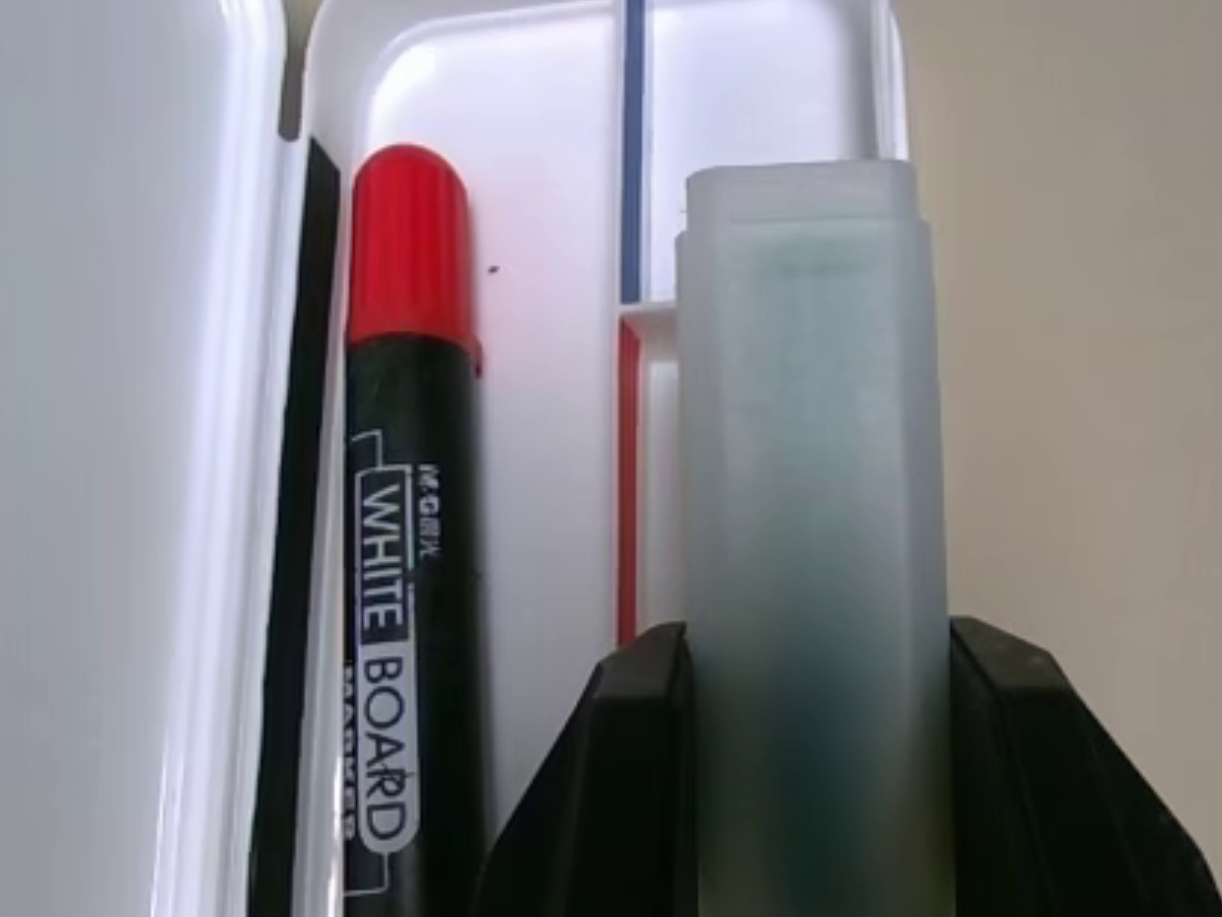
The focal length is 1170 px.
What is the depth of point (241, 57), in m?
0.166
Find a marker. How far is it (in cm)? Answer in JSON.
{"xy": [412, 489], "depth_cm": 15.3}
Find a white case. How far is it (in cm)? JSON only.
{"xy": [31, 90], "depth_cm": 13.9}
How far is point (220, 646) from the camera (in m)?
0.153
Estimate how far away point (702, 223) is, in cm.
11.4
